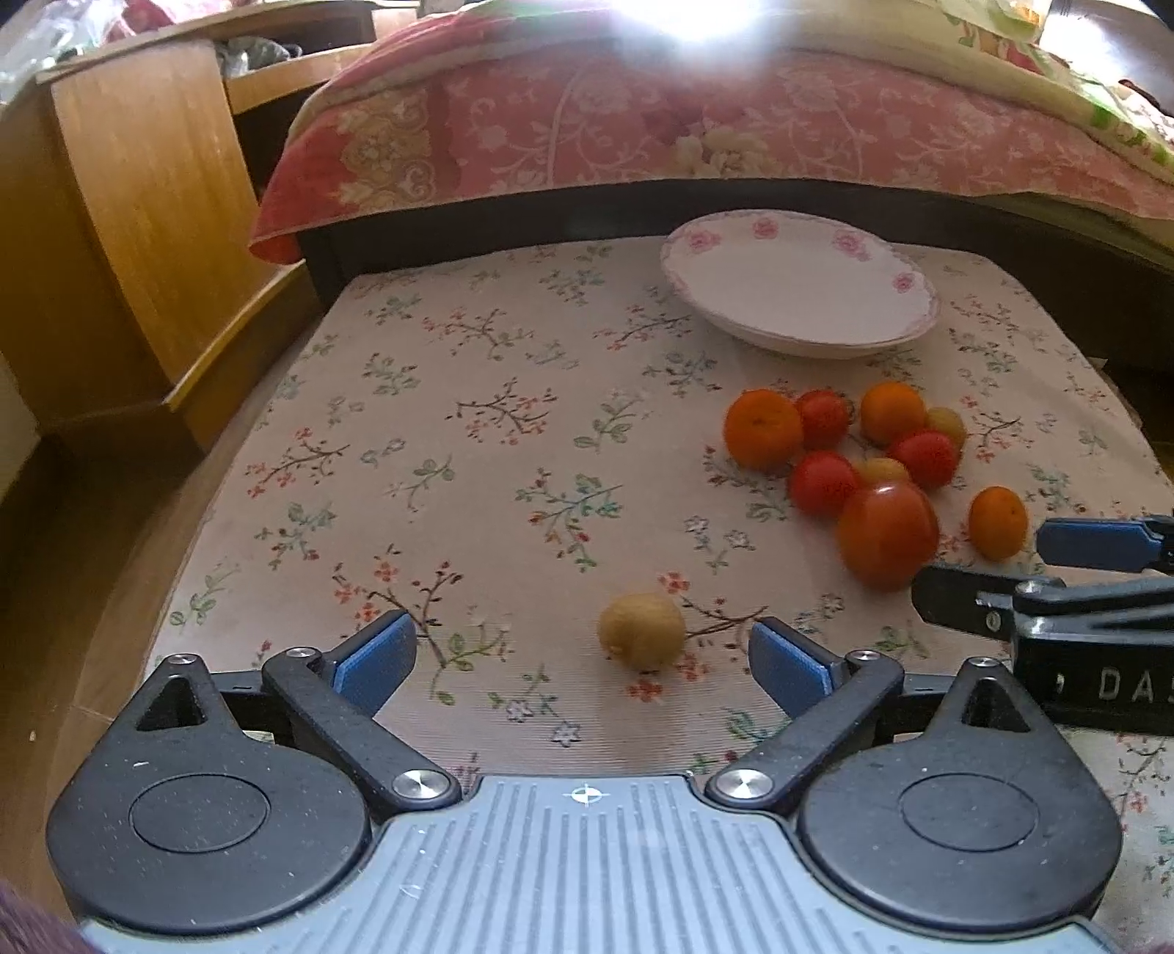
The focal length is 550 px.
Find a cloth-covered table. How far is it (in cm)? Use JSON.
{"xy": [441, 441], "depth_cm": 27.6}
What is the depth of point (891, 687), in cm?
8.2
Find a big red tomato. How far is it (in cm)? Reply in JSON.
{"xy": [888, 533], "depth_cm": 18.2}
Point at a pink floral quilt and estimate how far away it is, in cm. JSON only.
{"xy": [661, 133], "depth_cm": 34.3}
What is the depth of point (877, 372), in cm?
28.8
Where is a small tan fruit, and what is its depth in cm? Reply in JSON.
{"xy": [640, 632], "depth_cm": 18.1}
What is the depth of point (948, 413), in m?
0.23
